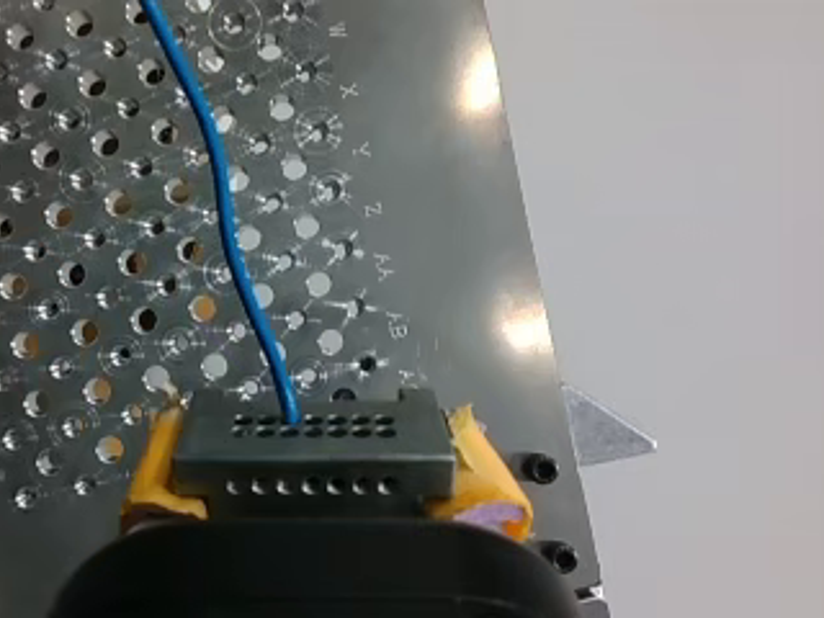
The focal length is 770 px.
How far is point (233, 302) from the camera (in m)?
0.258
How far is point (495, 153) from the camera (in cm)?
25.8
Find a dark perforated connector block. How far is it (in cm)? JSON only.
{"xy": [359, 462], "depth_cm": 10.8}
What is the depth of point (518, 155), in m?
0.272
